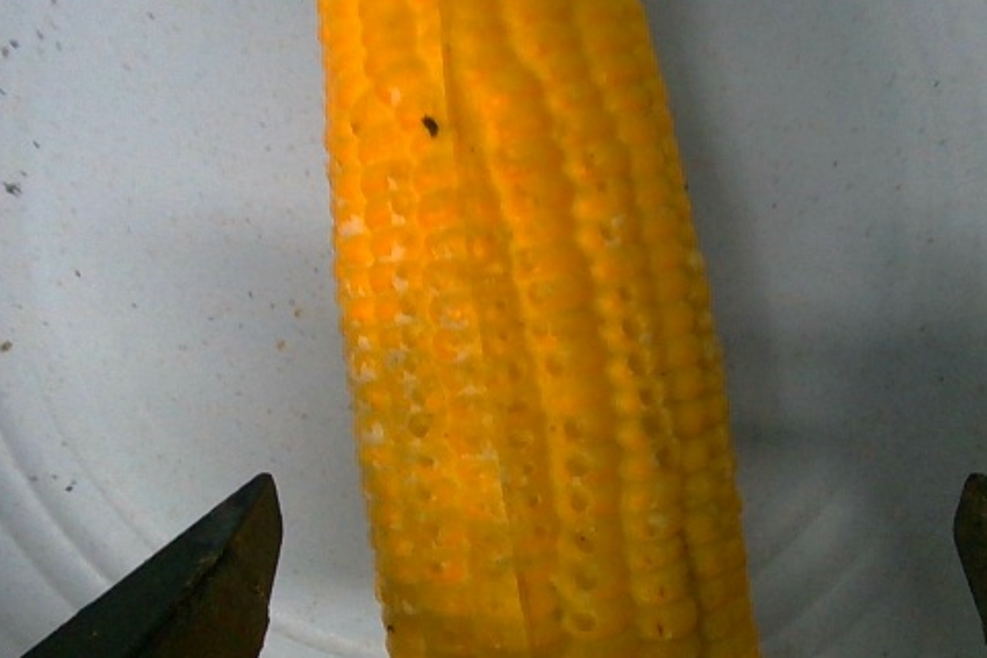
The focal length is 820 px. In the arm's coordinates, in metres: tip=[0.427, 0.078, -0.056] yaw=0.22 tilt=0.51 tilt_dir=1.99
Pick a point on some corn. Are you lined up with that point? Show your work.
Corn: pixel (534, 353)
Spot straight below the gripper: (597, 495)
Error right in the picture ≈ -0.006 m
Error up in the picture ≈ 0.019 m
Picture right, in the arm's axes = (cos(yaw), sin(yaw)) = (cos(0.22), sin(0.22)) = (0.976, 0.218)
Picture up, in the arm's axes = (-sin(yaw), cos(yaw)) = (-0.218, 0.976)
Move = error right × picture right + error up × picture up = -0.006 × (0.976, 0.218) + 0.019 × (-0.218, 0.976) = (-0.010, 0.017) m
Goal = tip + move = (0.427, 0.078) + (-0.010, 0.017) = (0.417, 0.095) m
Length of the move = √((-0.010)² + 0.017²) = 0.01972 m
Lined up (within 0.02 m)? 0.01972 < 0.02, so yes
